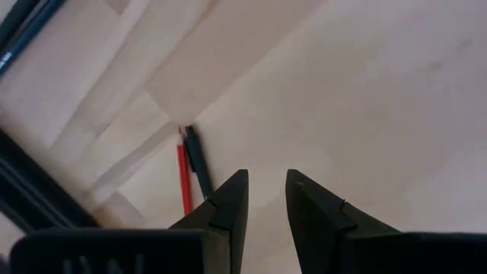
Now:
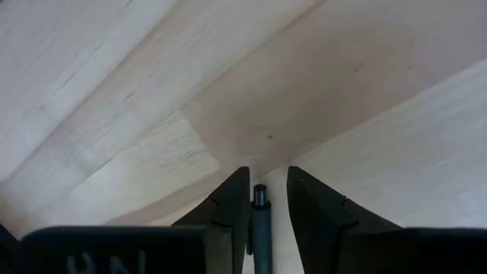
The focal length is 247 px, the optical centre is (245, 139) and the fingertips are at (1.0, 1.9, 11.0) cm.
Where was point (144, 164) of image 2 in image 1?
[128, 122]
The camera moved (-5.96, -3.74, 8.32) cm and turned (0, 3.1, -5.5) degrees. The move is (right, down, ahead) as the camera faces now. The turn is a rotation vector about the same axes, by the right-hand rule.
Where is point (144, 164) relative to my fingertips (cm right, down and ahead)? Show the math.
Match in image 1: (128, 122)
Lens distortion: small
Without the rotation = (128, 122) rotated by (0, -3.1, 5.5) degrees = (113, 109)
Disparity in y = 109 − 164 = -55 px
Pixels from centre = 109 − 139 = -30 px
Depth = (focal length × move down − pixels from centre × move ahead) ÷ disparity = (247 × (-3.74) − (-30) × 8.32) ÷ (-55) = (-923.78 − (-249.6)) ÷ (-55) = -674.18 ÷ (-55) = 12.3 cm
Right of the camera = (x − centre x) × depth ÷ focal length = (144 − 245) × 12.3 ÷ 247 = -5.0 cm
Down from the camera = (y − centre y) × depth ÷ focal length = (164 − 139) × 12.3 ÷ 247 = 1.2 cm
From the fingertips = (right, down, depth) − fingertips = (-5.0, 1.2, 12.3) − (1.0, 1.9, 11.0) = (-6.0, -0.7, 1.3) cm
Is that point where the fingertips would close? no
